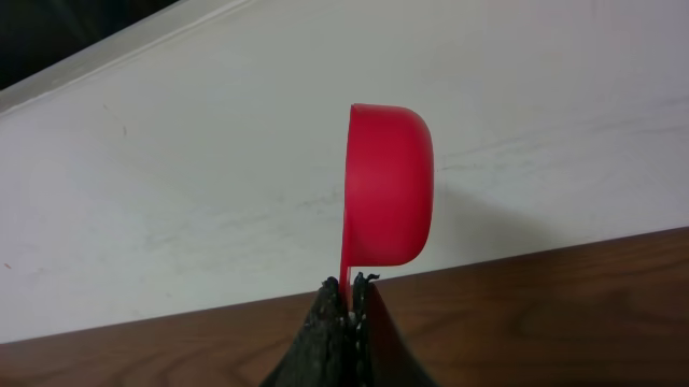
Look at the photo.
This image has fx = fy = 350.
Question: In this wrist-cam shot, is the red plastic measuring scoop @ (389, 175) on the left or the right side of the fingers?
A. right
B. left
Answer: A. right

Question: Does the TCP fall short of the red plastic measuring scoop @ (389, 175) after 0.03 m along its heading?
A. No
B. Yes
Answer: A. No

